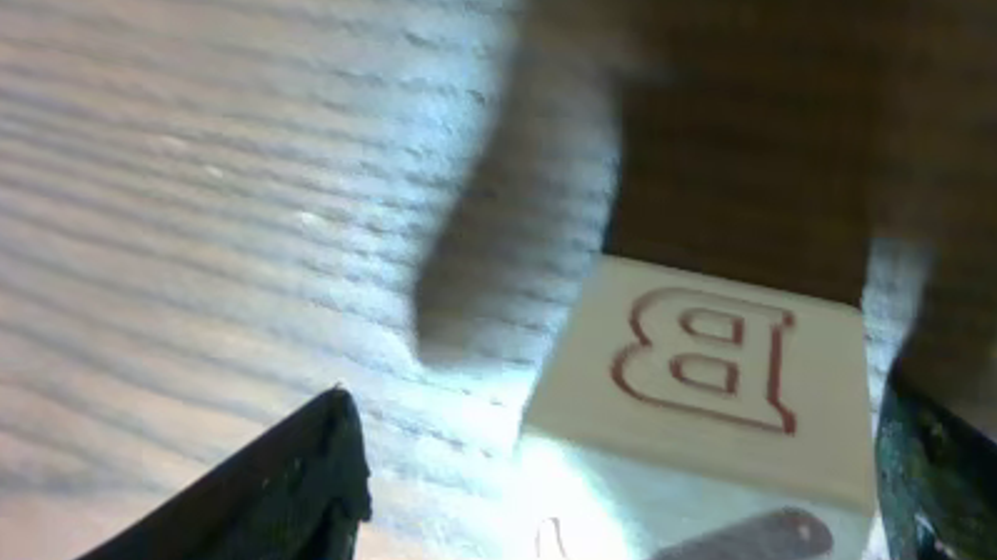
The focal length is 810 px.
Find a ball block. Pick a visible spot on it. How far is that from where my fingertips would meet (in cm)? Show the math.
Where the fingertips would meet: at (613, 462), depth ≈ 9.5 cm
Ball block: at (698, 491), depth ≈ 6.7 cm
Forward = object depth − fingertip depth = 6.7 − 9.5 = -2.8 cm
Right of the fingertips ≈ 0.7 cm
Down from the fingertips ≈ -0.8 cm
Straight-line distance = √(forward² + right² + down²) = √((-2.8)² + 0.7² + (-0.8)²) = 3.0 cm
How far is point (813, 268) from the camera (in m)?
0.088
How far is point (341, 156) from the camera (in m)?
0.096
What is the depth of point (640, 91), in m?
0.085
